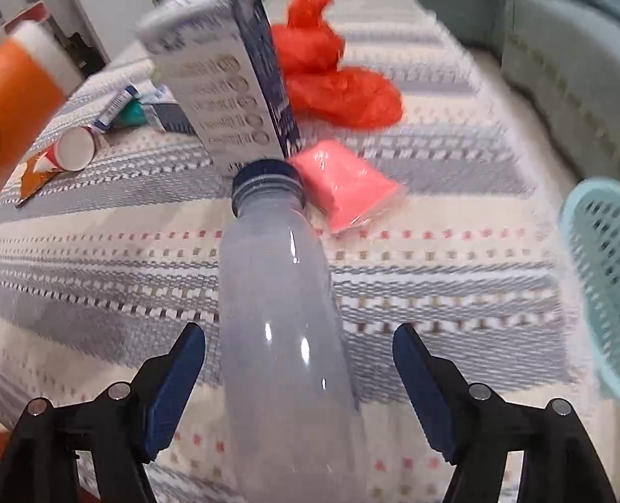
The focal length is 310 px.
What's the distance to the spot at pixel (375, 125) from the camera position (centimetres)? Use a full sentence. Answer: The camera is separated from the spot at pixel (375, 125) by 22.6 cm.
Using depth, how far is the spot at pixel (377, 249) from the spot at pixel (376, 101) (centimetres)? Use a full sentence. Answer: Measured in 3D, the distance from the spot at pixel (377, 249) to the spot at pixel (376, 101) is 12.7 cm.
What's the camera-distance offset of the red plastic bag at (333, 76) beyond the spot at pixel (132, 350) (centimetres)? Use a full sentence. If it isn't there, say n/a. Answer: Depth-wise, the red plastic bag at (333, 76) exceeds the spot at pixel (132, 350) by 4.8 cm.
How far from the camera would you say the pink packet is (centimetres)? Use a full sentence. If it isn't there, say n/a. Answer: In camera coordinates, the pink packet has a depth of 17.5 cm.
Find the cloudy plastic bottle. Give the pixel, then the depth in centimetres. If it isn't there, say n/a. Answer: (282, 328), 10.5 cm
